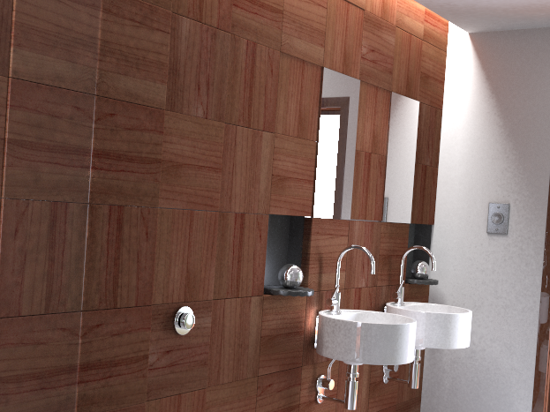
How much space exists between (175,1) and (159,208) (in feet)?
1.84

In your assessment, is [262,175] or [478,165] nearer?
[478,165]

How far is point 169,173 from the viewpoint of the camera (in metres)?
2.11

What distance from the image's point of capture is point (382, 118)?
5.75 ft

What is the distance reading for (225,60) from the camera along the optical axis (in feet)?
6.62

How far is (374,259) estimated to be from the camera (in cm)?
175

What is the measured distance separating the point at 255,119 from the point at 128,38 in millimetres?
525

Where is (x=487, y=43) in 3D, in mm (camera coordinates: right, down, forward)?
(436, -333, 1623)

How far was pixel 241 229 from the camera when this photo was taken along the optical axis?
1965mm

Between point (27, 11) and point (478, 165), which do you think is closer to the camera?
point (478, 165)

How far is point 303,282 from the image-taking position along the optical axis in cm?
185

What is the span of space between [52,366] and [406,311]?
108cm

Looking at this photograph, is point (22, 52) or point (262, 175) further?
point (22, 52)

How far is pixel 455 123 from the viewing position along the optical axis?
5.42ft

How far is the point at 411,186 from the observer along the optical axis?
170cm

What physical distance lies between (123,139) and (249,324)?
67 centimetres

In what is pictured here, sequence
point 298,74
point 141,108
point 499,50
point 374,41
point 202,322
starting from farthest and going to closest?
point 141,108
point 202,322
point 298,74
point 374,41
point 499,50

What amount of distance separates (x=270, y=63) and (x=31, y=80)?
26.2 inches

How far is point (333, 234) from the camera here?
5.94ft

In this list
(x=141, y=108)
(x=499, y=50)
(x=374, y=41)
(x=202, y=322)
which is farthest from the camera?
(x=141, y=108)

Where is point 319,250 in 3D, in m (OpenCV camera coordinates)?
(0.10, 0.10, 1.83)

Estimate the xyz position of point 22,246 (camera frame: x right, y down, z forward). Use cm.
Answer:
(-68, 11, 211)

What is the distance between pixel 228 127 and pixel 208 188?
0.54ft
